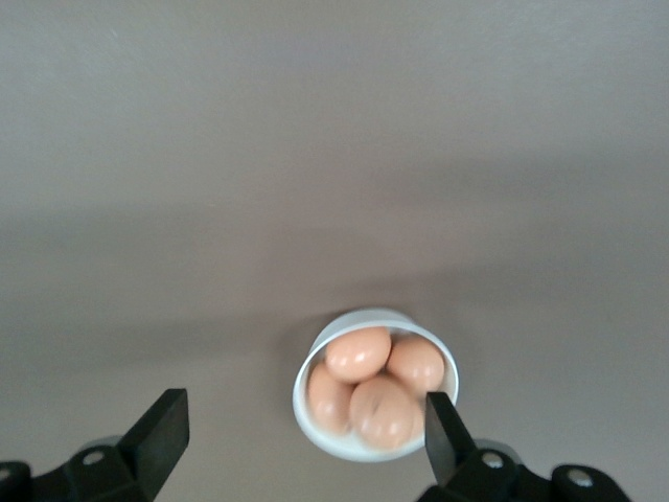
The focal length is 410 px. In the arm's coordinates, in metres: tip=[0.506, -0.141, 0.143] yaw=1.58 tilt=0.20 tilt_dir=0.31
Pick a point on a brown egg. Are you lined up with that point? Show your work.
Brown egg: at (356, 356)
Spot straight below the gripper: (308, 274)
Gap right in the image ≈ 0.032 m
Gap up in the image ≈ -0.044 m
Image right, in the arm's axes = (cos(yaw), sin(yaw)) = (cos(1.58), sin(1.58)) = (-0.009, 1.000)
Image up, in the arm's axes = (-sin(yaw), cos(yaw)) = (-1.000, -0.009)
Move = gap right × image right + gap up × image up = 0.032 × (-0.009, 1.000) + (-0.044) × (-1.000, -0.009) = (0.044, 0.032) m
New position = tip + move = (0.506, -0.141) + (0.044, 0.032) = (0.550, -0.109) m
Length of the move = √(0.044² + 0.032²) = 0.054 m
Lined up (within 0.02 m)? 0.054 ≥ 0.02, so no
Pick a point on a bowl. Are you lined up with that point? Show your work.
Bowl: at (347, 447)
Spot straight below the gripper: (308, 274)
Gap right in the image ≈ 0.025 m
Gap up in the image ≈ -0.122 m
Image right, in the arm's axes = (cos(yaw), sin(yaw)) = (cos(1.58), sin(1.58)) = (-0.009, 1.000)
Image up, in the arm's axes = (-sin(yaw), cos(yaw)) = (-1.000, -0.009)
Move = gap right × image right + gap up × image up = 0.025 × (-0.009, 1.000) + (-0.122) × (-1.000, -0.009) = (0.122, 0.026) m
New position = tip + move = (0.506, -0.141) + (0.122, 0.026) = (0.628, -0.115) m
Length of the move = √(0.122² + 0.026²) = 0.125 m
Lined up (within 0.02 m)? 0.125 ≥ 0.02, so no
